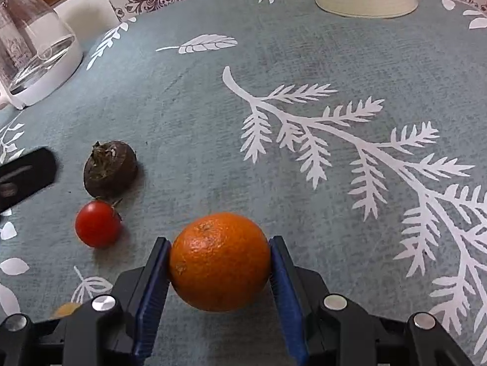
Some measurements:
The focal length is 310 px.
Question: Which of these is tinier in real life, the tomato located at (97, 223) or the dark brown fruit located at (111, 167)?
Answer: the tomato

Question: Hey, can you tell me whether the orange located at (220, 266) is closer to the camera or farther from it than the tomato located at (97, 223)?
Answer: closer

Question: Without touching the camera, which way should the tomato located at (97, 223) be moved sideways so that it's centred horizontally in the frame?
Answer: right

